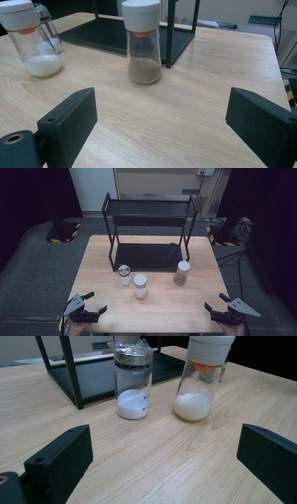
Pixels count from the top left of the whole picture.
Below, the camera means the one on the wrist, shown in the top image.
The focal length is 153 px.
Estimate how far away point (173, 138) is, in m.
0.208
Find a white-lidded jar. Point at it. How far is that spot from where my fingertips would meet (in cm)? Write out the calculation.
Where the fingertips would meet: at (160, 95), depth ~ 11.2 cm
White-lidded jar: at (30, 42), depth ~ 27.5 cm
Ahead = object depth - fingertip depth = 27.5 - 11.2 = 16.3 cm
Right of the fingertips ~ -22.3 cm
Down from the fingertips ~ -8.5 cm
Distance = sqrt(ahead**2 + right**2 + down**2) = sqrt(16.3**2 + (-22.3)**2 + (-8.5)**2) = 28.9 cm
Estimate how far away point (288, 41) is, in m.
1.307
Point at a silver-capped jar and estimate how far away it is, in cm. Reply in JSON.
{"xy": [47, 26], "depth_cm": 36.5}
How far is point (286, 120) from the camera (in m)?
0.061
